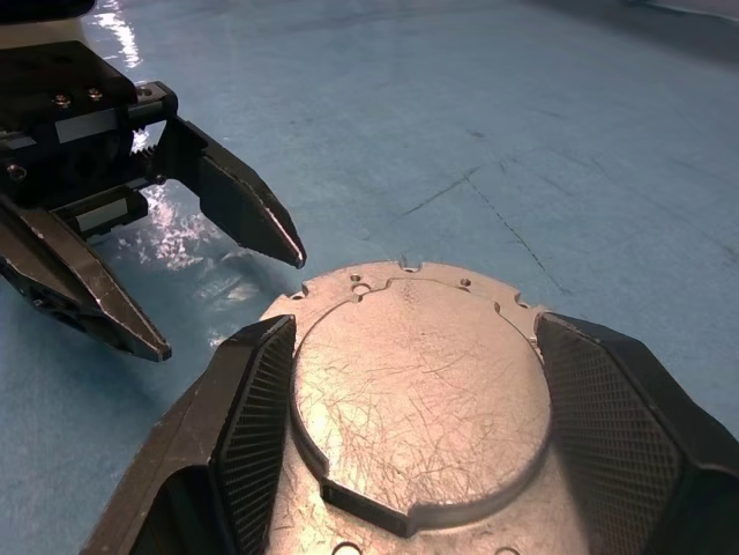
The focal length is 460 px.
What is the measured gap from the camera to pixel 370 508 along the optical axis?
7.7cm

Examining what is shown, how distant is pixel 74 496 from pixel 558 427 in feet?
0.41

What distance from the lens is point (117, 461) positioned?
130 mm

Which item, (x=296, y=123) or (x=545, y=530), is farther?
(x=296, y=123)

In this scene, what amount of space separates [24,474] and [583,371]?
0.15 metres

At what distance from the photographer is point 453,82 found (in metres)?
0.37

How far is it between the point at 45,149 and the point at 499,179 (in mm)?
207

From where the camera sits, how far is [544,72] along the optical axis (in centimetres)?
38.5

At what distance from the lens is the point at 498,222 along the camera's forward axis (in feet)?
0.72

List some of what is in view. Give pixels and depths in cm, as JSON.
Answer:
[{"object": "lid", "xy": [422, 387], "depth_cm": 9.3}]

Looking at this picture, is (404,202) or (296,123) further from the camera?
(296,123)

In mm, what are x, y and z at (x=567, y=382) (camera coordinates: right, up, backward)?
(40, -21, -90)

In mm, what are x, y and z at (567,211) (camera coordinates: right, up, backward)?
(102, 33, -228)

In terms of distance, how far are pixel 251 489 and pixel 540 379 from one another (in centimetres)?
6.1

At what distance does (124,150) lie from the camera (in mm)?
162

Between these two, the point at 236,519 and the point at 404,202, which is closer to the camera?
the point at 236,519

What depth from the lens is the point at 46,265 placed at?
12.0cm

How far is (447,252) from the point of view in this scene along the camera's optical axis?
0.668ft
